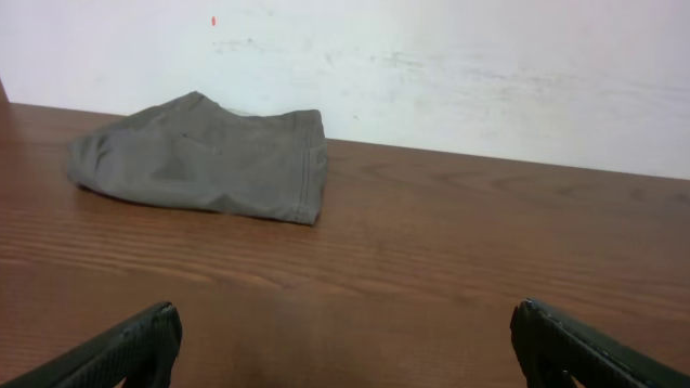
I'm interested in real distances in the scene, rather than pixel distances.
Going straight from the spot at x=322, y=324 to the spot at x=309, y=267 covers 0.068 meters.
Going straight from the spot at x=119, y=194 to the spot at x=351, y=313 covers 0.275 meters.
Going straight from the spot at x=306, y=249 to the spot at x=478, y=288 covers 0.177 meters.
Between the spot at x=119, y=194 and the spot at x=417, y=69, the nearer to the camera turns out to be the spot at x=119, y=194.
The range from the camera to the spot at x=306, y=249 is 0.366 meters.
In this image, the depth of the spot at x=351, y=313 is roughly 0.303 meters.
